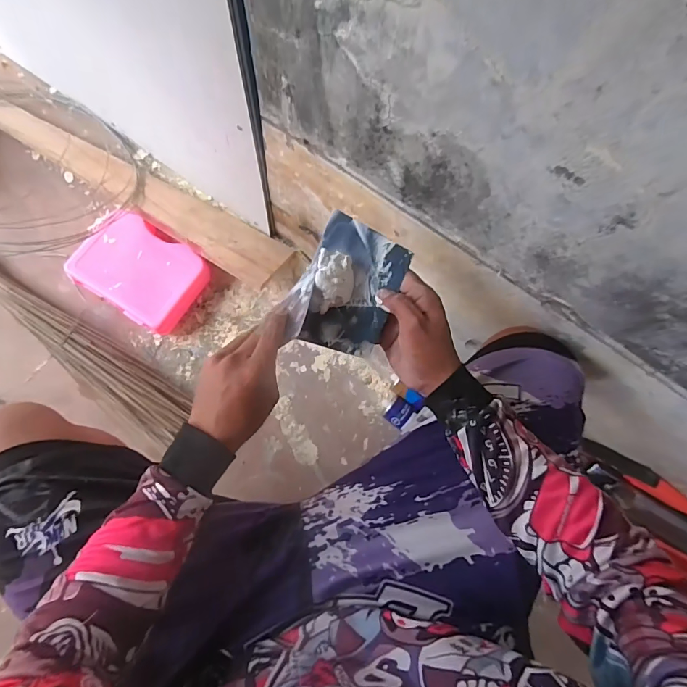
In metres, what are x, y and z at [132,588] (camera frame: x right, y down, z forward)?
(-0.175, 0.203, 0.333)

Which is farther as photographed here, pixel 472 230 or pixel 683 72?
pixel 472 230

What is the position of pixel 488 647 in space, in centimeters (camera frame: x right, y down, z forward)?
(10.7, 22.9, 31.8)

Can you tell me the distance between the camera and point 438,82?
31.4cm

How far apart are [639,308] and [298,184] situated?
1.401 feet

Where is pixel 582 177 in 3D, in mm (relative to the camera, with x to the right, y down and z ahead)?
(177, -124, 316)

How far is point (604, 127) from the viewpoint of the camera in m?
0.277

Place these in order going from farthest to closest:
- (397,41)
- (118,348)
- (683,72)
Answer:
(118,348) → (397,41) → (683,72)

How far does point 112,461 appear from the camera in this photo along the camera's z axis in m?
0.453

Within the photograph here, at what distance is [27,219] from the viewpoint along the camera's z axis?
2.539 ft

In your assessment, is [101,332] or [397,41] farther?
[101,332]

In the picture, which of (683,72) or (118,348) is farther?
(118,348)

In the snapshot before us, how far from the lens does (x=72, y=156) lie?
755 millimetres

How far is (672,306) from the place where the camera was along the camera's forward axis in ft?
1.234

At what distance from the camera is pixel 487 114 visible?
0.316 metres

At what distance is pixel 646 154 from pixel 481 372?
271 mm

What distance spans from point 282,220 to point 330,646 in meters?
0.598

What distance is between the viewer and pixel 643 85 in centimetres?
24.2

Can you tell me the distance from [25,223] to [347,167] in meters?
0.695

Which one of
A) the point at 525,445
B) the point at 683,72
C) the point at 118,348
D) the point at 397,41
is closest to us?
the point at 683,72

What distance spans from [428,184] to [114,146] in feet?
2.359

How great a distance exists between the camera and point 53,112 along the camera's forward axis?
2.662 ft

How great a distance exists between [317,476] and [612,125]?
63.0cm
